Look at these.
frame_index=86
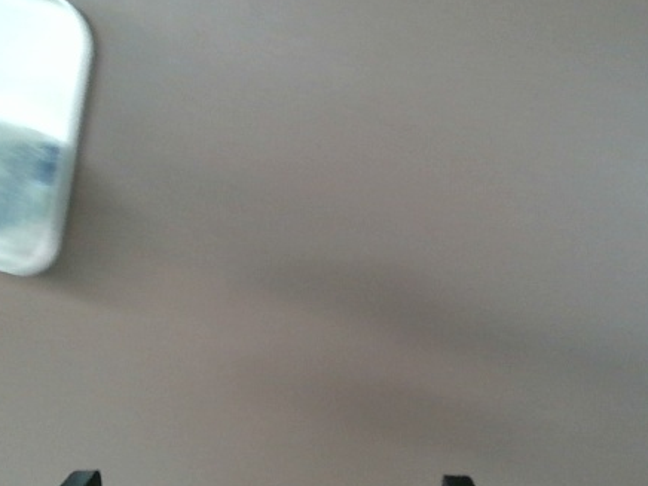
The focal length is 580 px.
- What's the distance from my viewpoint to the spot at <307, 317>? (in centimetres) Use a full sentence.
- The spot at <307, 317> lies at roughly 48.5 centimeters from the camera.
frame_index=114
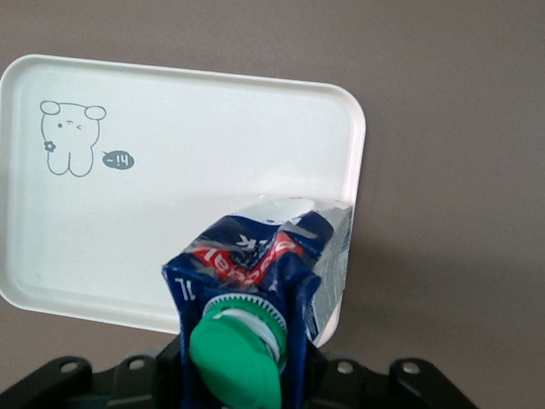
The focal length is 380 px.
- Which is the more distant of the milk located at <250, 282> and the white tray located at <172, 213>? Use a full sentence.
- In terms of distance to the camera, between the milk located at <250, 282> and the white tray located at <172, 213> the larger belongs to the white tray.
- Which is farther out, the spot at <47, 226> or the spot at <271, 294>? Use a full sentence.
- Between the spot at <47, 226> and the spot at <271, 294>, the greater distance from the camera belongs to the spot at <47, 226>.
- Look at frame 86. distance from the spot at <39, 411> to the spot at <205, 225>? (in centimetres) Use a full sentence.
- As the crow flies, the spot at <39, 411> to the spot at <205, 225> is 23.2 centimeters.
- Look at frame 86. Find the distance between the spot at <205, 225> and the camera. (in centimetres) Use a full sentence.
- The spot at <205, 225> lies at roughly 47.1 centimeters from the camera.
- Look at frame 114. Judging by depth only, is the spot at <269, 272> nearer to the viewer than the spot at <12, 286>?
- yes
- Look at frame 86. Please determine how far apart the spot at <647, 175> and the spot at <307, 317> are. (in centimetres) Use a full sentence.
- A straight line from the spot at <647, 175> to the spot at <307, 317> would be 29.7 centimeters long.
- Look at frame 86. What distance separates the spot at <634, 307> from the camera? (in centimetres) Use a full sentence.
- The distance between the camera and the spot at <634, 307> comes out to 48.3 centimeters.
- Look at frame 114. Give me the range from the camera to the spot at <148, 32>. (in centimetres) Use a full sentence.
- The spot at <148, 32> has a depth from the camera of 31.6 centimeters.
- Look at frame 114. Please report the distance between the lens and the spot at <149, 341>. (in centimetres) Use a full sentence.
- The camera depth at the spot at <149, 341> is 34.5 centimeters.
